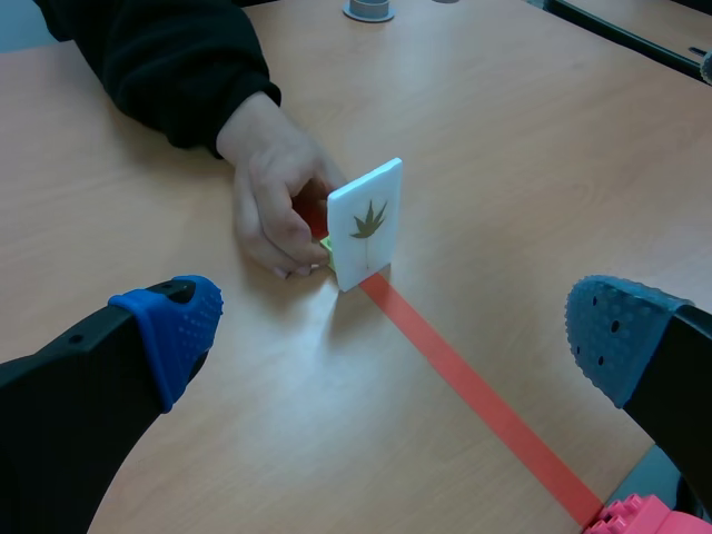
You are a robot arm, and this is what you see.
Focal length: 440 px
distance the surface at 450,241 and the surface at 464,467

Around 17.1 cm.

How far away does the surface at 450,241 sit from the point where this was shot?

It's roughly 35.1 cm from the lens.

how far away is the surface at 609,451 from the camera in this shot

I'd say 25.9 cm.

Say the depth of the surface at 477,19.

Roughly 60.8 cm.

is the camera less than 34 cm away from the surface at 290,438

yes

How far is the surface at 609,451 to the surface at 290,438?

Best guess: 18.9 cm.

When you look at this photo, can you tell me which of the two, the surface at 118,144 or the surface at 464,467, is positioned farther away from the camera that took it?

My answer is the surface at 118,144.

